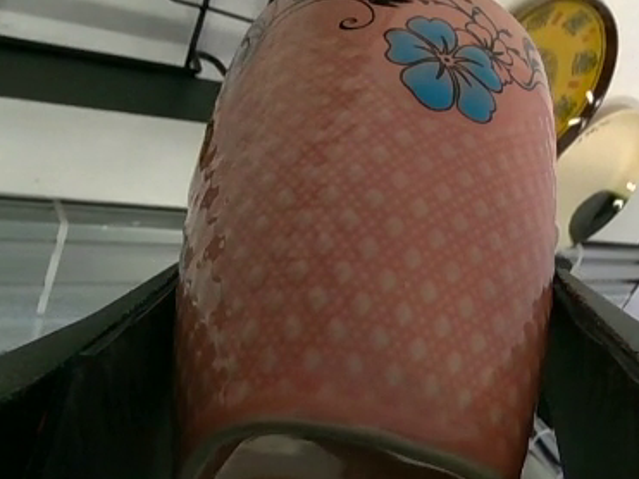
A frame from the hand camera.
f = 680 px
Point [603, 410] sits 10 cm from the camera.
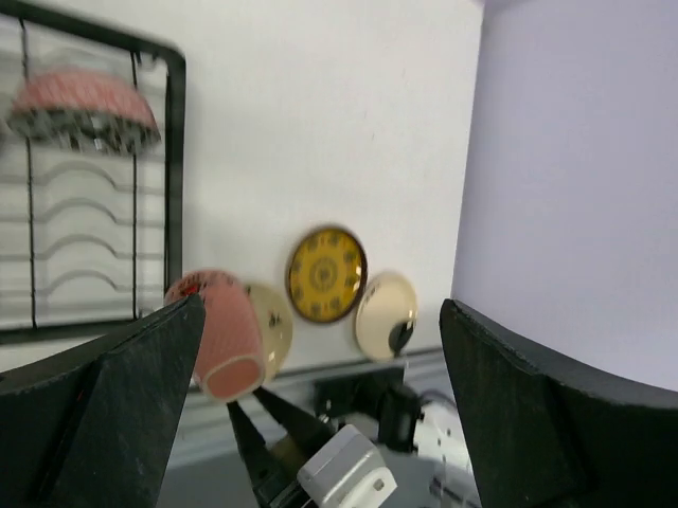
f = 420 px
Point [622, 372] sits 67 cm from the camera.
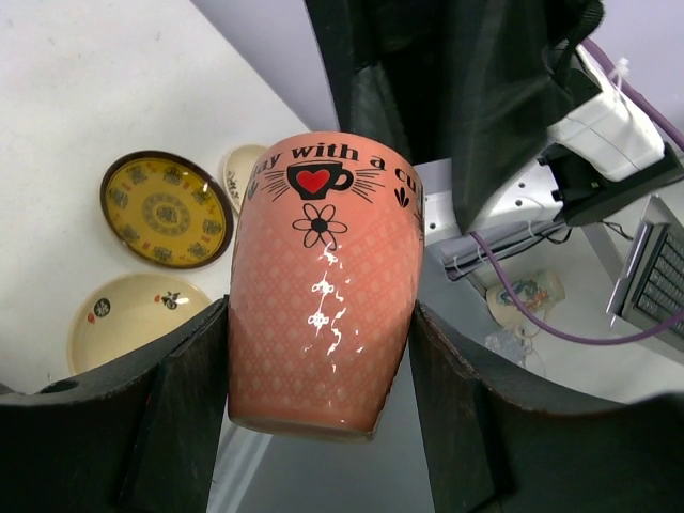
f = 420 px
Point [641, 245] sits 57 cm from the camera.
